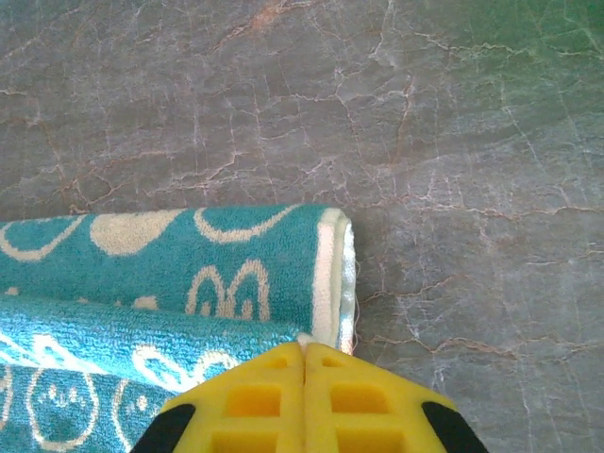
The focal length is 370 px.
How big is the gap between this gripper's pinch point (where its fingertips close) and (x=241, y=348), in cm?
2.0

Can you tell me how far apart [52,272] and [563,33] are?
0.25 meters

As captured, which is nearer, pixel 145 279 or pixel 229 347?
pixel 229 347

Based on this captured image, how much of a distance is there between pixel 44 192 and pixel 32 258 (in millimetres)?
54

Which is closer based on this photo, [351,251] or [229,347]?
[229,347]

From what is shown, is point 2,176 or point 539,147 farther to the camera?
point 2,176

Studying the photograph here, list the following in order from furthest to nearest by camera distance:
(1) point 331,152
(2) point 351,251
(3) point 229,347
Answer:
(1) point 331,152 → (2) point 351,251 → (3) point 229,347

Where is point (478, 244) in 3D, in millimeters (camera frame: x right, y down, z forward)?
(70, 9, 150)

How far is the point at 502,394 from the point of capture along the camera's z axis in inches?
5.61

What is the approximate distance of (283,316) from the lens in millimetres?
131

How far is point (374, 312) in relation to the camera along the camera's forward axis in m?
0.16

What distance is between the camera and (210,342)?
105mm

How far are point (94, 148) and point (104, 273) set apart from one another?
84 mm

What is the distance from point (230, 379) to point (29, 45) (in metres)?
0.27

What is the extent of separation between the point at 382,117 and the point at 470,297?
8.6cm

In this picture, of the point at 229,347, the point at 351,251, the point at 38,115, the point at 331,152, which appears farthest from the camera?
the point at 38,115

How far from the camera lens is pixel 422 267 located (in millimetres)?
155

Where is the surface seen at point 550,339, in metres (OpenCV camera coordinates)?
(0.094, 0.044, 0.140)

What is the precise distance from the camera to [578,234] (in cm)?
14.0

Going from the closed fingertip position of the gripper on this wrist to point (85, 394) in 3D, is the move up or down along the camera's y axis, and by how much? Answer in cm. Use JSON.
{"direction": "down", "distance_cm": 5.3}

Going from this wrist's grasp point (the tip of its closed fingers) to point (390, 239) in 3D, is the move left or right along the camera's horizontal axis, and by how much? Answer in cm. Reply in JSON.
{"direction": "right", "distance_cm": 3.6}

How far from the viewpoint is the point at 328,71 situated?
175 mm

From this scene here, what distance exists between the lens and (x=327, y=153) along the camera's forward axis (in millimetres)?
171

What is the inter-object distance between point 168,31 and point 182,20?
0.01 m

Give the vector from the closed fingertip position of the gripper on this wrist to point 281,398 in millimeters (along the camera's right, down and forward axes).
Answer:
(-5, -3, -26)

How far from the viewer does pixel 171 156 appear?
0.20 metres

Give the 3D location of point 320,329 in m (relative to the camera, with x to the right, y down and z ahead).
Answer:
(0.005, 0.036, 0.126)
